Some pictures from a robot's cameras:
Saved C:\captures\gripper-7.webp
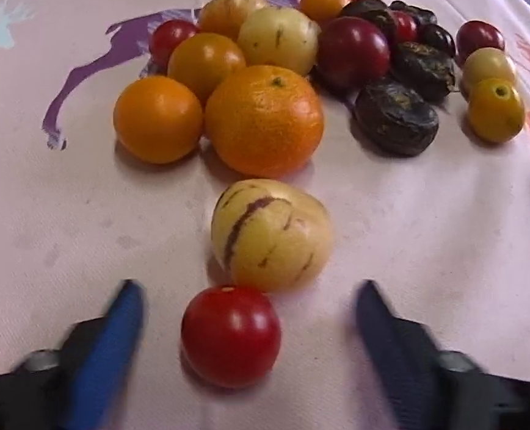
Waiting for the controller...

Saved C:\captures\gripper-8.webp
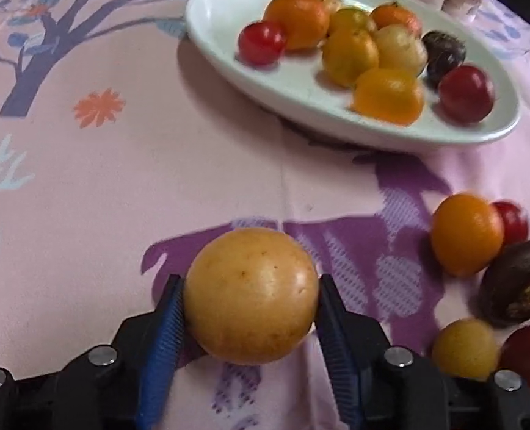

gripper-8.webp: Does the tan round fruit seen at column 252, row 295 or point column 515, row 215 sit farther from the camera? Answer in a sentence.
The farther one is point column 515, row 215.

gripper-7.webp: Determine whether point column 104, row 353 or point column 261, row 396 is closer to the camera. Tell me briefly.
Point column 104, row 353, by the look of it.

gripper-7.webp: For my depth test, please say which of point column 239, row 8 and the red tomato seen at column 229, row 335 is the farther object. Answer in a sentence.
That's point column 239, row 8.

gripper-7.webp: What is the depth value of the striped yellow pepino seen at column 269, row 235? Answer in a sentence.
I'd estimate 4.1 inches.

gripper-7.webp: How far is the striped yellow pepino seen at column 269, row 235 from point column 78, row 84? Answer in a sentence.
My estimate is 6.0 inches.

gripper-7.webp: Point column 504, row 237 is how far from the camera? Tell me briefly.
5.9 inches from the camera.

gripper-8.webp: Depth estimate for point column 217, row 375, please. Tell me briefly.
Approximately 5.0 inches.

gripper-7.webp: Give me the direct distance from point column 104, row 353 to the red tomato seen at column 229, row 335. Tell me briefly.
1.3 inches

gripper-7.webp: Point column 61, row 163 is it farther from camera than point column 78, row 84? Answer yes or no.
no

